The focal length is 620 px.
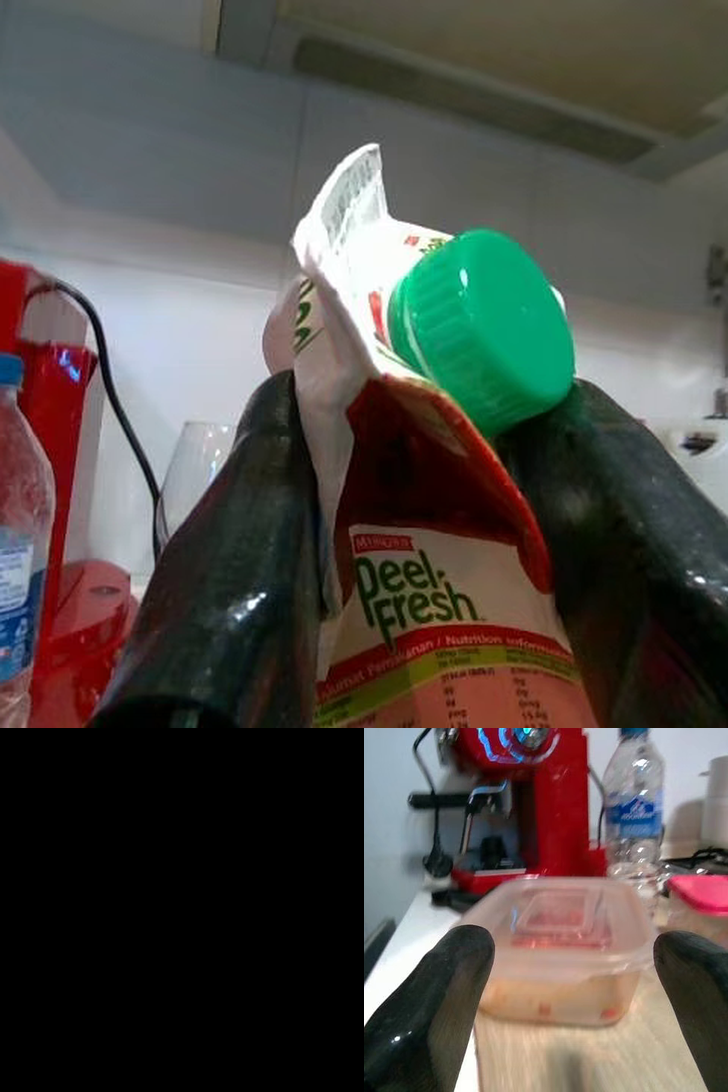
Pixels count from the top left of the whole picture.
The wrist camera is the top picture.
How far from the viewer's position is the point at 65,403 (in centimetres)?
39.1

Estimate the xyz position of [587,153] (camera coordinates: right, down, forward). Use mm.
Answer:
(287, -270, 775)

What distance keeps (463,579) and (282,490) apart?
0.04 m

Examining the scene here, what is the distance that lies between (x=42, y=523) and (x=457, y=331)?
0.714ft

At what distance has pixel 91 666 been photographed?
355 mm

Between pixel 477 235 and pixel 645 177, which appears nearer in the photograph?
pixel 477 235

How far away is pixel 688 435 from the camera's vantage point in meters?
0.66

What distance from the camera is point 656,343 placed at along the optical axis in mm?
782

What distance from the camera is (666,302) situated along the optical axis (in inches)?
31.08

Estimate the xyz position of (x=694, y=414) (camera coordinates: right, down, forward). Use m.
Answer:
(0.430, 0.067, 0.787)

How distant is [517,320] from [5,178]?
0.60m

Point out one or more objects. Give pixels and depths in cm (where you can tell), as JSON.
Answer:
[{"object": "juice carton", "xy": [417, 500]}, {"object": "green cap", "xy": [481, 326], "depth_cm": 7.0}]

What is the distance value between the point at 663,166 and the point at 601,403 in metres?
0.83

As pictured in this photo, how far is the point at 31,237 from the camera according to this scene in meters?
0.54

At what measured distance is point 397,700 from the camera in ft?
0.29

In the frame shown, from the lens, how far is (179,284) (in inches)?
22.52

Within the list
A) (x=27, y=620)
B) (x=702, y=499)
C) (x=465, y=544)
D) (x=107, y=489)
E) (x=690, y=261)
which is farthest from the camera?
(x=690, y=261)

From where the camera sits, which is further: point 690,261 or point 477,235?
point 690,261
